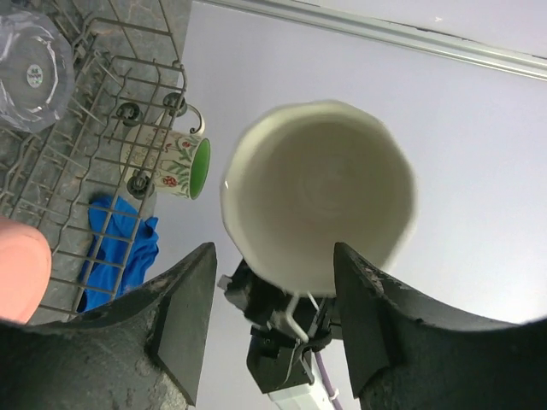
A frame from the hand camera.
the grey dish rack at [37, 166] distance from fingertips: 29.6 cm
fingertip-to-mug at [318, 177] distance: 4.6 cm
